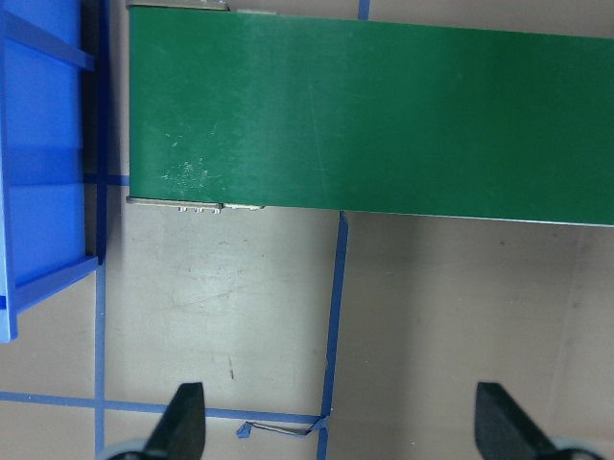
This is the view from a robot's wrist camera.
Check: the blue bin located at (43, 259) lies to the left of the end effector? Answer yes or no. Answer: yes
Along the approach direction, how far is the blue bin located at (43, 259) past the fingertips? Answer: roughly 207 millimetres
